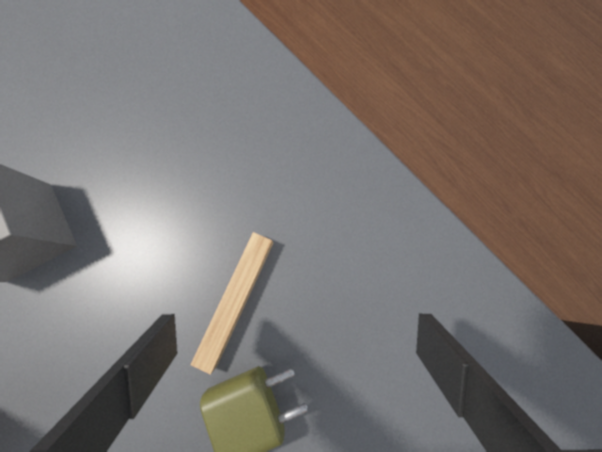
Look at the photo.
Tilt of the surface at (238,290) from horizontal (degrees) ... 0 degrees
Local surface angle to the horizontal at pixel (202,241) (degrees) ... 0 degrees
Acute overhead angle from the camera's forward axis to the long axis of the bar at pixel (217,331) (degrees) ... 21 degrees
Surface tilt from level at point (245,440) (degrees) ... 0 degrees
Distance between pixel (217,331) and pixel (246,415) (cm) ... 4 centimetres
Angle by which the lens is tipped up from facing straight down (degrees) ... 11 degrees
